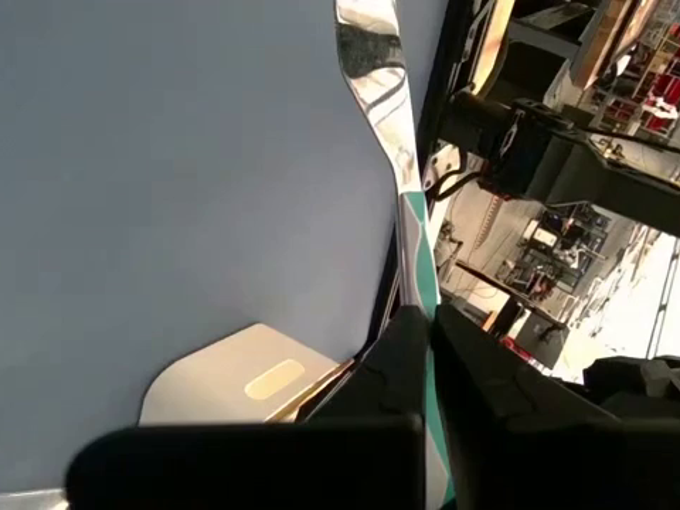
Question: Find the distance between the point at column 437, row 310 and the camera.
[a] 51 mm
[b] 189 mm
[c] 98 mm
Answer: c

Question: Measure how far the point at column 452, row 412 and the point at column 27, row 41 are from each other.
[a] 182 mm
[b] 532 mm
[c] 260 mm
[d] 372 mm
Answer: a

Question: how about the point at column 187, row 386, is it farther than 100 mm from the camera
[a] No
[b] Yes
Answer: b

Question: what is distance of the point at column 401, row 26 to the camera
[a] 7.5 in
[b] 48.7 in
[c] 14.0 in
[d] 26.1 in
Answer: c

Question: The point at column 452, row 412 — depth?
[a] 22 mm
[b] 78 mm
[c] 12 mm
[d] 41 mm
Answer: b

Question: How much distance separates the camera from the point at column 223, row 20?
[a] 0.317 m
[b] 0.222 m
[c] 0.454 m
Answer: b

